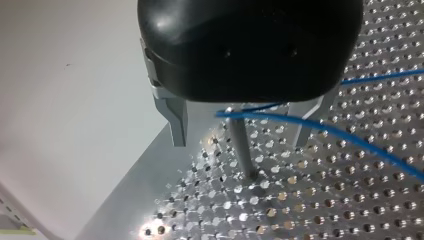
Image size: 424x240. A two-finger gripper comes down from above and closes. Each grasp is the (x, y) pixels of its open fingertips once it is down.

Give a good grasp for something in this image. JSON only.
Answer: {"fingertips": [[206, 141], [276, 129]]}

